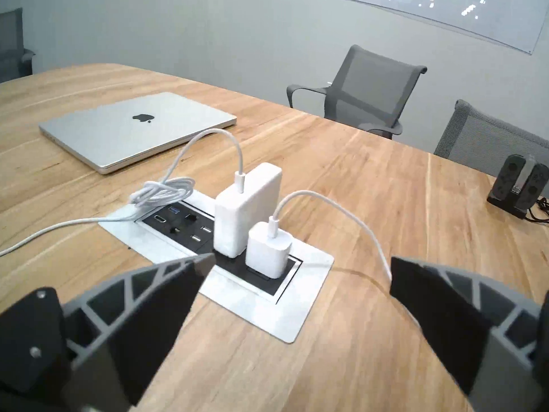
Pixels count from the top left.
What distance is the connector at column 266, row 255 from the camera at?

The connector at column 266, row 255 sits about 0.266m away.

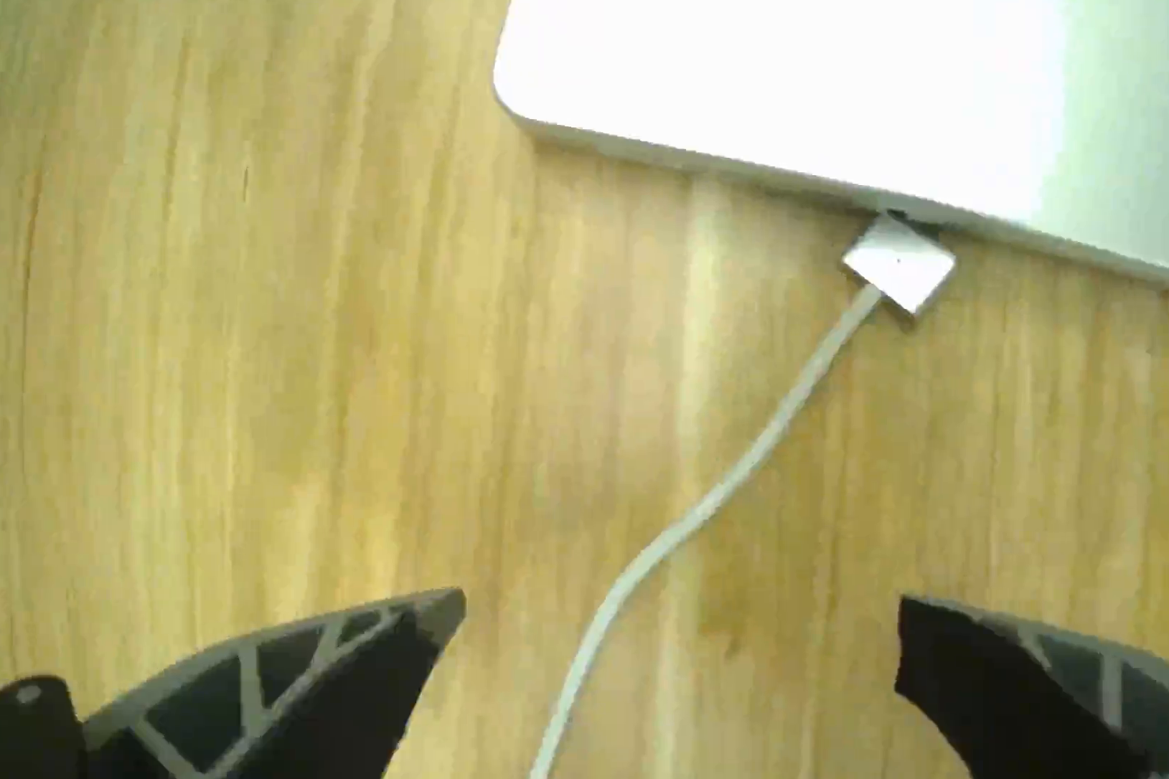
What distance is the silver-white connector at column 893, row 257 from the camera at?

The silver-white connector at column 893, row 257 sits about 0.123m away.

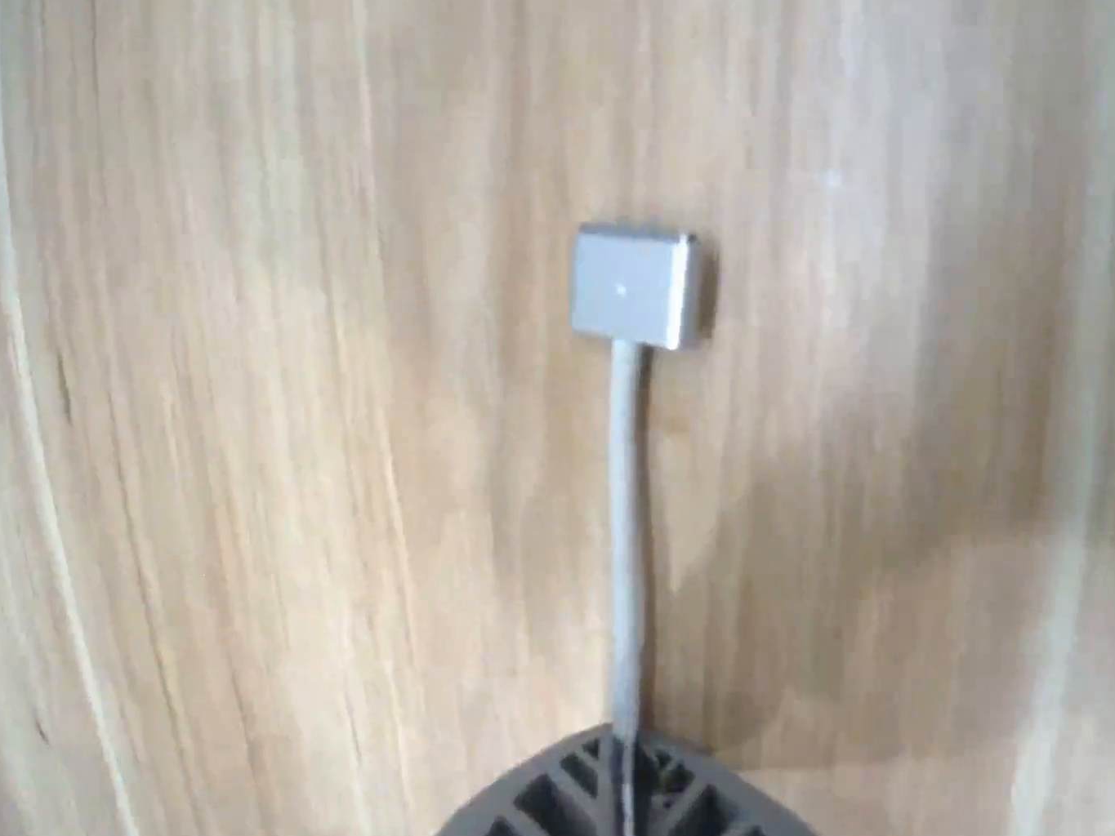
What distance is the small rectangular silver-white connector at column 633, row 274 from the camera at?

The small rectangular silver-white connector at column 633, row 274 sits about 0.096m away.

